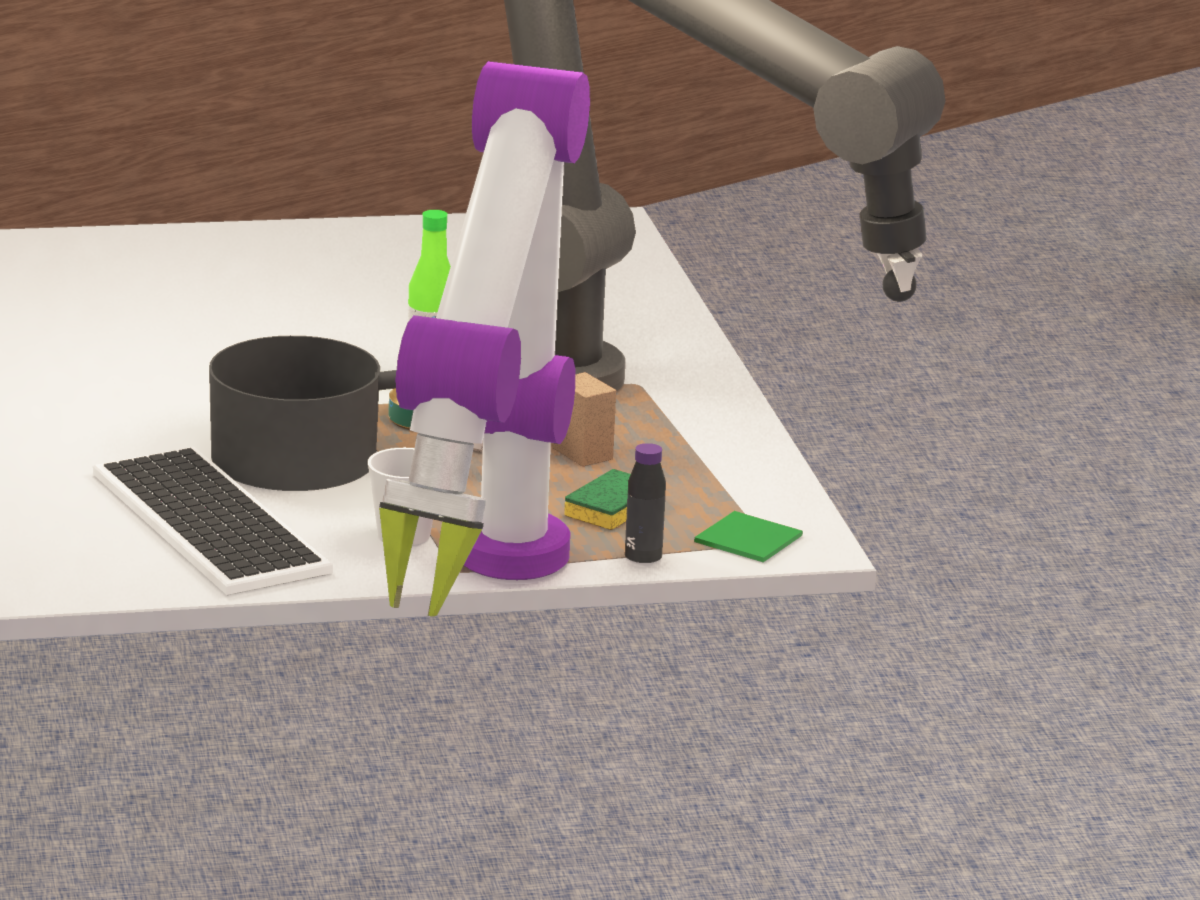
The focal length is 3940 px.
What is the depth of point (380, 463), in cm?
444.7
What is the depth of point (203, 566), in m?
4.335
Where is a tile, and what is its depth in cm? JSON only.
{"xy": [748, 536], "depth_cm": 447.6}
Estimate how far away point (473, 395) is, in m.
3.952
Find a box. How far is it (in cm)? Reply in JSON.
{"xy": [590, 423], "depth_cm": 463.4}
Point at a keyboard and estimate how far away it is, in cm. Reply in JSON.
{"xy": [212, 520], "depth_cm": 443.3}
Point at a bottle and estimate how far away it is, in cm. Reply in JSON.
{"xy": [645, 506], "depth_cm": 438.6}
